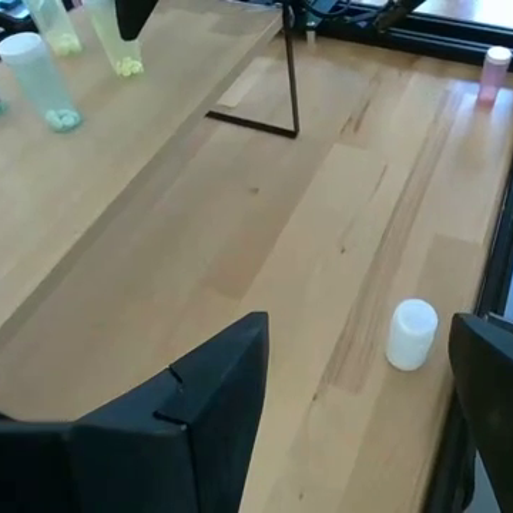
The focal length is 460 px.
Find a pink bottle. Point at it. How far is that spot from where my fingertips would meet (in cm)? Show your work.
Where the fingertips would meet: at (359, 341), depth ≈ 11.0 cm
Pink bottle: at (498, 61), depth ≈ 51.4 cm
Ahead = object depth − fingertip depth = 51.4 − 11.0 = 40.4 cm
Right of the fingertips ≈ 19.3 cm
Down from the fingertips ≈ -24.2 cm
Distance = √(ahead² + right² + down²) = √(40.4² + 19.3² + (-24.2)²) = 50.9 cm
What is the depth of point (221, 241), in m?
0.452
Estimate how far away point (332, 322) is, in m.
0.396
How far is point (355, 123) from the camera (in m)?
0.549
